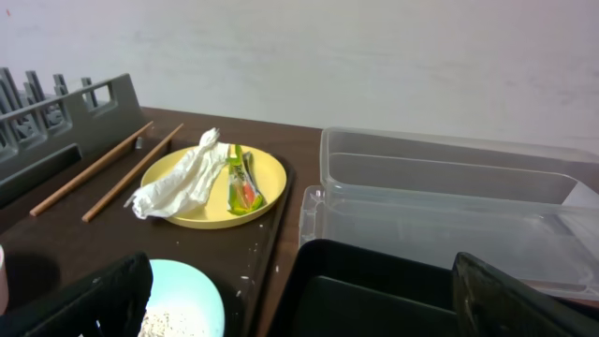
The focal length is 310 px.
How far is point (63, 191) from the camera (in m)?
0.372
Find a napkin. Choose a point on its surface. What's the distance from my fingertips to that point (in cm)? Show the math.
Where the fingertips would meet: at (296, 278), depth ≈ 9.5 cm
Napkin: at (171, 196), depth ≈ 36.4 cm
Ahead = object depth - fingertip depth = 36.4 - 9.5 = 26.9 cm
Right of the fingertips ≈ -15.0 cm
Down from the fingertips ≈ 0.0 cm
Straight-line distance = √(ahead² + right² + down²) = √(26.9² + (-15.0)² + 0.0²) = 30.8 cm
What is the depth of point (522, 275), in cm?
30.3
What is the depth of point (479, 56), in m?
0.506
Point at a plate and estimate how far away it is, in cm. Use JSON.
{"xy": [211, 216], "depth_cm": 35.9}
